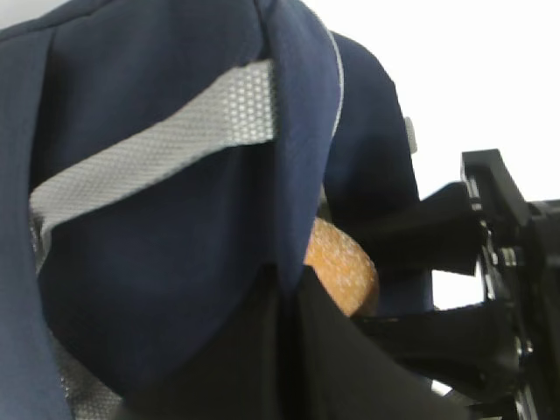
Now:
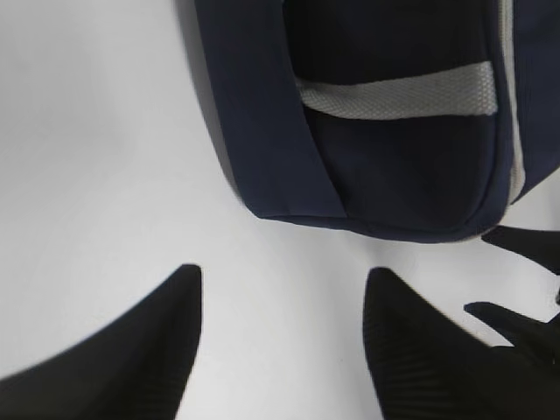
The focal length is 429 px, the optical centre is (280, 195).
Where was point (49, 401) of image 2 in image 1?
on the gripper
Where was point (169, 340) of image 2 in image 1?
on the gripper
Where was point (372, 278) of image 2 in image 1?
on the gripper
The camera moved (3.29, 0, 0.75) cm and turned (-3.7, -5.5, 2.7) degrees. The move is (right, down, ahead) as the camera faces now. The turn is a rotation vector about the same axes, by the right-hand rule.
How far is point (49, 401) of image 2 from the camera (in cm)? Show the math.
Same point in image 1: it moves with the camera, so can't triangulate
Estimated depth ≈ 5.5 cm
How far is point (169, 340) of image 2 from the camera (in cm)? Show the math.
Same point in image 1: it moves with the camera, so can't triangulate
Estimated depth ≈ 8.7 cm
